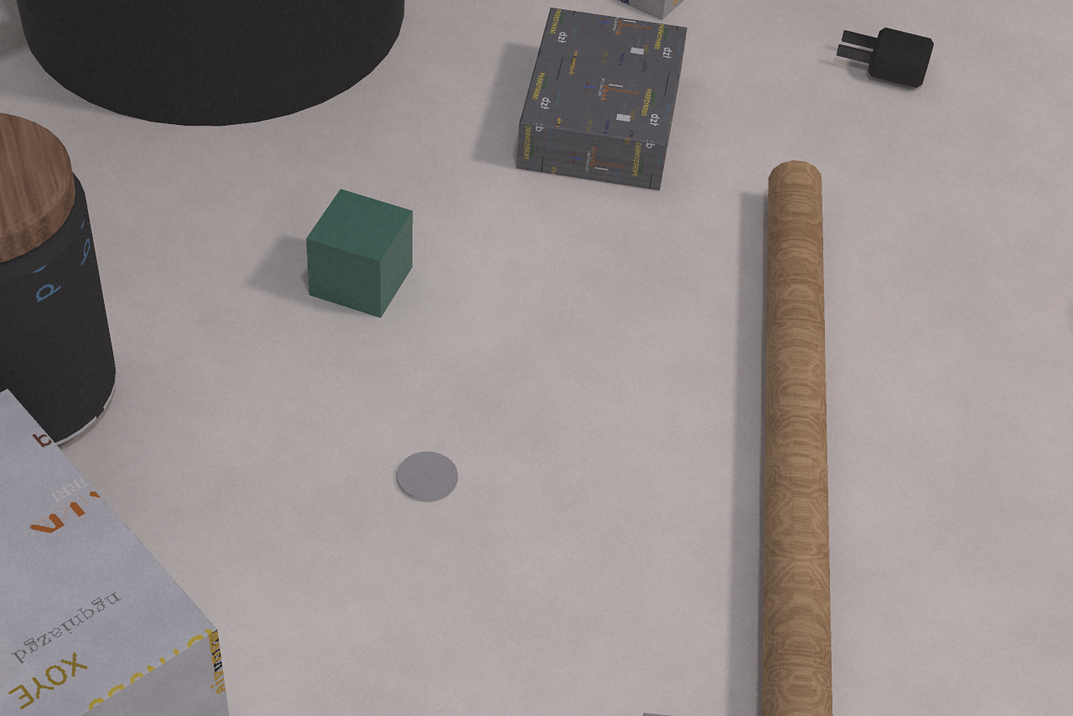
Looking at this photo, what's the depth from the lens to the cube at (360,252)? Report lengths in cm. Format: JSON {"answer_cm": 74.2}
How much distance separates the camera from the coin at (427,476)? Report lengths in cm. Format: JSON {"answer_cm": 70.4}
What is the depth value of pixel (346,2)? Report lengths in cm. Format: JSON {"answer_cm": 82.8}
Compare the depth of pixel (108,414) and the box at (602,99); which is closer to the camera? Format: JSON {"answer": "pixel (108,414)"}
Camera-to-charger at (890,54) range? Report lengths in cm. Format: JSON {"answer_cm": 88.2}
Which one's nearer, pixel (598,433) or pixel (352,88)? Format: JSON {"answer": "pixel (598,433)"}
